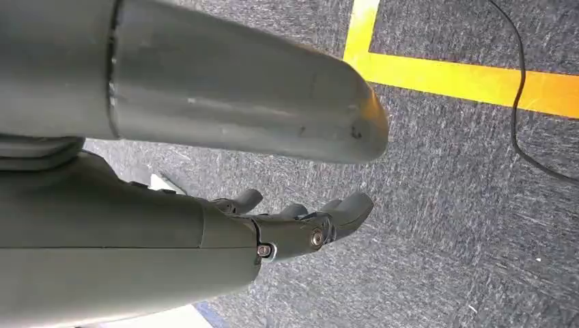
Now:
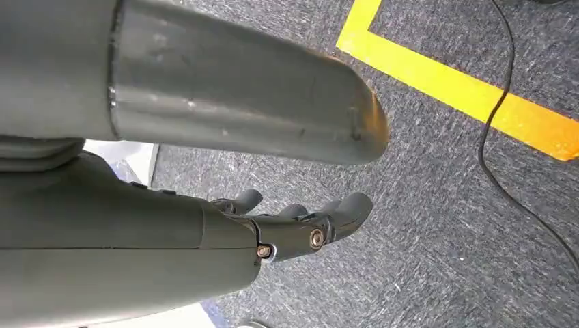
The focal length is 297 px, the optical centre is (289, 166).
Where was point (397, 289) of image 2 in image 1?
[473, 311]
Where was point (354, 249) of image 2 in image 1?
[411, 275]
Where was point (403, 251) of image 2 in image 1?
[467, 265]
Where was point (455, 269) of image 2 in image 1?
[535, 273]
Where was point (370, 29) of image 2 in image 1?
[370, 50]
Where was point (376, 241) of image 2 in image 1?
[433, 260]
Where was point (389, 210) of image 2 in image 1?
[438, 223]
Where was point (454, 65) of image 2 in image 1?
[465, 61]
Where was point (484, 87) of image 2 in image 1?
[503, 73]
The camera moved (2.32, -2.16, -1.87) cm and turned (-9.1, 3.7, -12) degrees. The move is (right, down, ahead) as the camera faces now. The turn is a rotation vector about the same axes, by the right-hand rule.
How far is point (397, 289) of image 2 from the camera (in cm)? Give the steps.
Match in image 1: (473, 311)
Lens distortion: small
Without the rotation = (473, 311) rotated by (9.1, -3.7, 12) degrees = (411, 282)
Disparity in x = 411 - 397 = 14 px
Pixels from centre = 411 - 289 = 122 px
Depth = (focal length · move right - pixels from centre · move ahead) / disparity = (297 · 2.32 - 122 · (-1.87)) / 14 = (689.04 - (-228.14)) / 14 = 917.18 / 14 = 65.5 cm
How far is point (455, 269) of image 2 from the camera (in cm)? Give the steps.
Match in image 1: (535, 273)
Lens distortion: small
Without the rotation = (535, 273) rotated by (9.1, -3.7, 12) degrees = (473, 260)
Disparity in x = 473 - 455 = 18 px
Pixels from centre = 473 - 289 = 184 px
Depth = (focal length · move right - pixels from centre · move ahead) / disparity = (297 · 2.32 - 184 · (-1.87)) / 18 = (689.04 - (-344.08)) / 18 = 1033.12 / 18 = 57.4 cm
